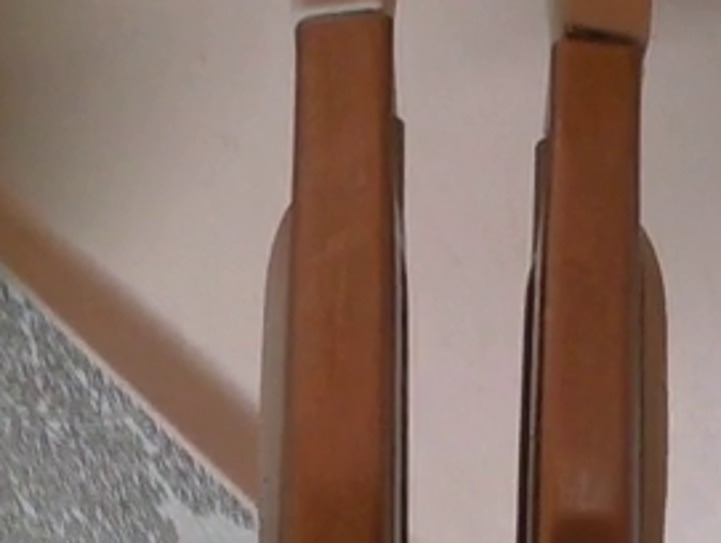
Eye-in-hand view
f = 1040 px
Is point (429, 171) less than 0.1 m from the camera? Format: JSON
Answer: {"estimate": false}
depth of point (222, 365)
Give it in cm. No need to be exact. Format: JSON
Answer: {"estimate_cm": 21}
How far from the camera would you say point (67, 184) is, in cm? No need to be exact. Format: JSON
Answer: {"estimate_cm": 23}
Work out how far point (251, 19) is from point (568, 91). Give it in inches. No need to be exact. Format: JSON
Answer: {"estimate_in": 4}
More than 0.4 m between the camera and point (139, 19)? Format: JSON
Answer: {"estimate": false}
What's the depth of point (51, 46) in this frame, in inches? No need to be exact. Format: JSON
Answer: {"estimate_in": 8}
